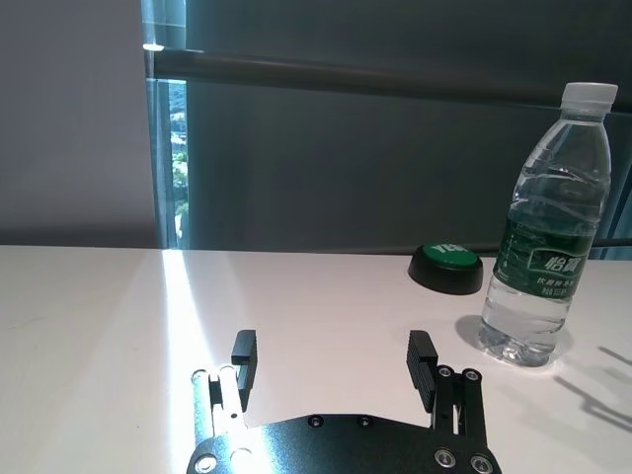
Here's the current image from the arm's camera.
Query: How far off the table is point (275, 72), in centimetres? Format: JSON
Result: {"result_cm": 22.9}
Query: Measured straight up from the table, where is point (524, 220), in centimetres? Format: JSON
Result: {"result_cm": 12.5}
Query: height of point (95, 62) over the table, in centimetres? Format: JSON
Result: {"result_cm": 21.9}
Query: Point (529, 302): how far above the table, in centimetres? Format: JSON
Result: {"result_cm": 6.4}
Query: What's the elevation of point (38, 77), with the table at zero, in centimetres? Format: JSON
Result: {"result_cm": 19.8}
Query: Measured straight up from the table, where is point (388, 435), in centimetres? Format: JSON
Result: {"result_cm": 12.3}
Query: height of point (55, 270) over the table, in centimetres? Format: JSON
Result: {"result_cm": 0.0}
